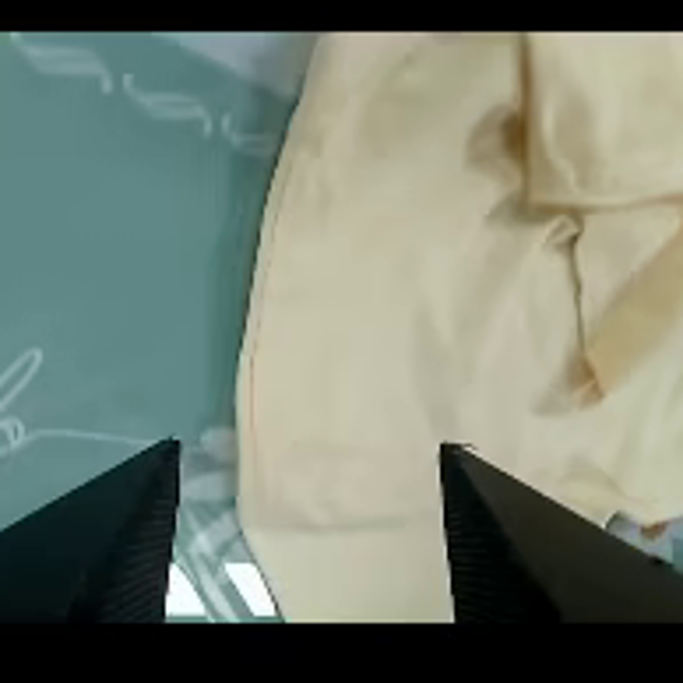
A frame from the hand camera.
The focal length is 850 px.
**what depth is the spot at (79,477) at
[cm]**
28.4

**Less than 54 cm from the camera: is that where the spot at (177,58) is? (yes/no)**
yes

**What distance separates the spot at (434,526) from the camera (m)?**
0.414

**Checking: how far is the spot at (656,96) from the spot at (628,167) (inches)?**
1.5

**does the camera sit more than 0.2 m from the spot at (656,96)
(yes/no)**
yes

